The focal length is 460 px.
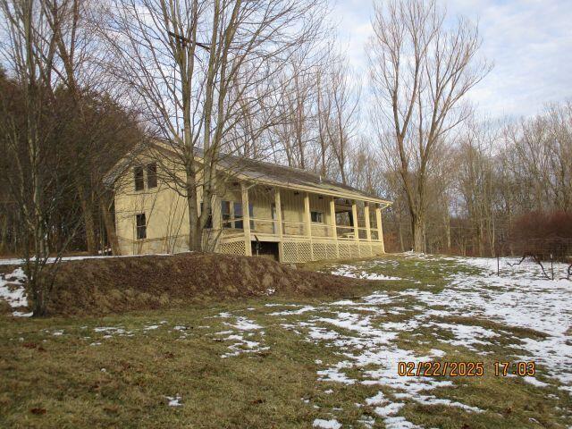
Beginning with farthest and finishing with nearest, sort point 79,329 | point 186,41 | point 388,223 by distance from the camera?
point 388,223 > point 186,41 > point 79,329

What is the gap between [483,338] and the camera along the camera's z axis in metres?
7.62

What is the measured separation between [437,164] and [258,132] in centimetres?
3165

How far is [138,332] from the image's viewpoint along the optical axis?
6574mm

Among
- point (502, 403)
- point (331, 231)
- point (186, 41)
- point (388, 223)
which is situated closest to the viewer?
point (502, 403)

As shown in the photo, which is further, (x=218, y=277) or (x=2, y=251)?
(x=2, y=251)

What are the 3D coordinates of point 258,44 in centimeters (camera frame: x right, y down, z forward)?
(-72, -448, 1221)

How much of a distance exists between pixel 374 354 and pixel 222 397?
2.73m

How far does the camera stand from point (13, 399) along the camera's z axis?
3.67 m

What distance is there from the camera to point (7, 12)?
7645mm

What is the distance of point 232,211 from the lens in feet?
67.7

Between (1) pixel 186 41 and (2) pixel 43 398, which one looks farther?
(1) pixel 186 41

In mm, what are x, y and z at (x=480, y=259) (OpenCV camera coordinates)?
(8842, 2053, 21125)

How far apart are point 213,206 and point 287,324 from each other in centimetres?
1148

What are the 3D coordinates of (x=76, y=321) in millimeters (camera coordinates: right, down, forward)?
(-3312, 1688, 7340)

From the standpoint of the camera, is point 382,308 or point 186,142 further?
point 186,142

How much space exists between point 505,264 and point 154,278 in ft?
47.1

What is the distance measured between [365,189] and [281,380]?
40435mm

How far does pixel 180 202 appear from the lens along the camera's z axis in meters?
20.2

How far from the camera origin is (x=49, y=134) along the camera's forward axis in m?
7.05

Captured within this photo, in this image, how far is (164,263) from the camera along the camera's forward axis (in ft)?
36.1

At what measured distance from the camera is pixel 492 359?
6520 millimetres

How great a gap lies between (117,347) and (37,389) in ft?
5.51
